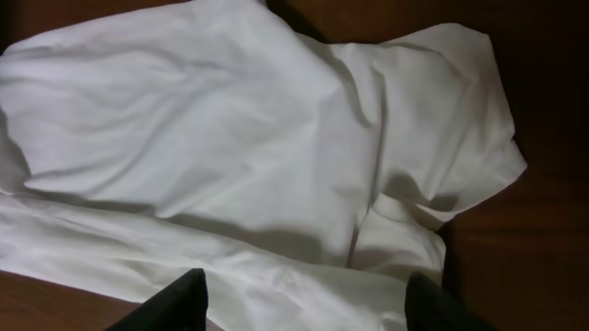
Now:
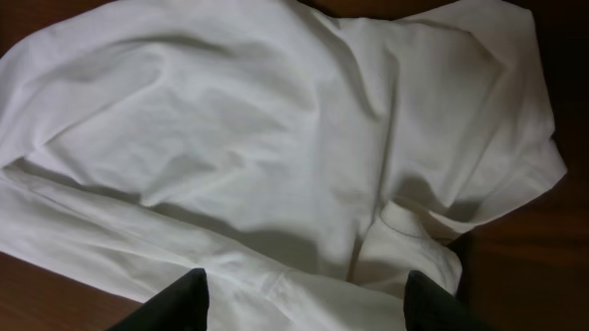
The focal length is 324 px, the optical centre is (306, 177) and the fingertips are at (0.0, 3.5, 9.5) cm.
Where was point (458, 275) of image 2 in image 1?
[443, 254]
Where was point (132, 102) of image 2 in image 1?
[141, 120]
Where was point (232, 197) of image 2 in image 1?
[242, 202]
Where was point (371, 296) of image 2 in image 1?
[372, 278]
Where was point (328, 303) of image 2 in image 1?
[333, 287]
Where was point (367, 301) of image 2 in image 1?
[368, 283]
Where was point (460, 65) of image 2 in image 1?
[435, 80]
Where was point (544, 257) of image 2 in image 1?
[514, 242]
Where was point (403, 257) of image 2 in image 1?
[395, 242]
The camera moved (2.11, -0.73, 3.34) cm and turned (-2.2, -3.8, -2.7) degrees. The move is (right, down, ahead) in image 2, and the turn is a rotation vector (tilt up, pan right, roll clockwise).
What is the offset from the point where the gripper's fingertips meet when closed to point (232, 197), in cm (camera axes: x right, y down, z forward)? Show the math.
Same point in image 1: (242, 202)
Lens distortion: small
With the camera's turn undone = (242, 202) rotated by (2.2, 3.8, 2.7) degrees = (263, 187)
Shift in x = 263 - 232 = 31 px
Pixels from centre = 263 - 306 = -43 px
Depth = (focal length · move right - pixels from centre · move ahead) / shift = (324 · 2.11 - (-43) · 3.34) / 31 = (683.64 - (-143.62)) / 31 = 827.26 / 31 = 26.7 cm
Right of the camera = (x - centre x) · depth / focal length = (232 - 306) · 26.7 / 324 = -6.1 cm
Down from the camera = (y - centre y) · depth / focal length = (197 - 177) · 26.7 / 324 = 1.6 cm
From the fingertips = (right, down, depth) - fingertips = (-6.1, 1.6, 26.7) - (0.0, 3.5, 9.5) = (-6.1, -1.9, 17.2) cm
Between the fingers? no
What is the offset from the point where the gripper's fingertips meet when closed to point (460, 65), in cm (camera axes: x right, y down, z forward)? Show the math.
Same point in image 1: (435, 80)
Lens distortion: small
With the camera's turn undone = (435, 80) rotated by (2.2, 3.8, 2.7) degrees = (467, 70)
Shift in x = 467 - 460 = 7 px, too small to triangulate
Depth ≈ 22.7 cm
Right of the camera ≈ 10.9 cm
Down from the camera ≈ -8.0 cm
From the fingertips = (right, down, depth) - fingertips = (10.9, -8.0, 22.7) - (0.0, 3.5, 9.5) = (10.9, -11.5, 13.2) cm
Between the fingers? no
